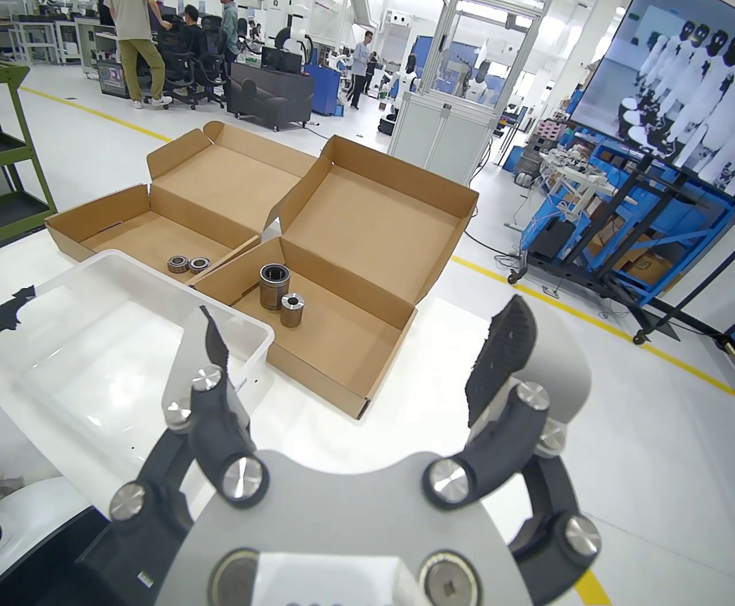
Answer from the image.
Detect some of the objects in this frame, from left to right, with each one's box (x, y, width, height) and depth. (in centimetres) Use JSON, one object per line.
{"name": "clear plastic bin", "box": [0, 250, 274, 242], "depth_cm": 36.7}
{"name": "open cardboard box", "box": [46, 122, 270, 161], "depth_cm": 60.8}
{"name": "black office chair", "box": [157, 23, 49, 87], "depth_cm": 267.1}
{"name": "metal cylinder", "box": [167, 255, 22, 19], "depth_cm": 50.9}
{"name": "black office chair", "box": [194, 23, 32, 85], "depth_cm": 301.2}
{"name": "open cardboard box", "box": [196, 137, 282, 281], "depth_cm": 54.0}
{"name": "metal cylinder", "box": [260, 264, 30, 47], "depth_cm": 45.7}
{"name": "metal cylinder", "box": [281, 293, 23, 35], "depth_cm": 47.2}
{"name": "white humanoid robot", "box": [385, 54, 36, 68], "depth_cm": 391.6}
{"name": "white humanoid robot", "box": [465, 60, 29, 45], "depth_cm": 242.8}

